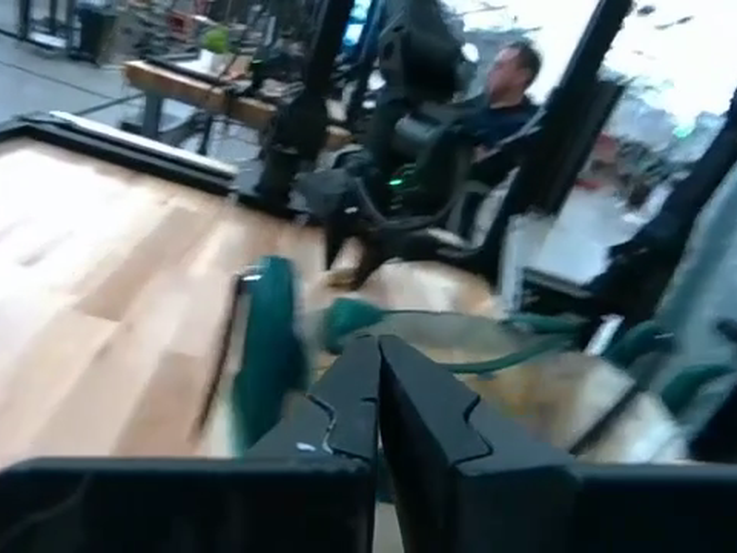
Operator: From where the camera sits, does the spot at pixel (x=350, y=45) lie nearer than the spot at pixel (x=403, y=48)?
Robot: No
Operator: How far into the scene is the spot at pixel (x=353, y=183), counting from the camera?
Robot: 519 millimeters
Operator: How far does the spot at pixel (x=393, y=200) lie from the point of view of this shot?
Robot: 522 millimeters
Operator: How far does the camera sit from the spot at pixel (x=395, y=277)?
Robot: 735 millimeters
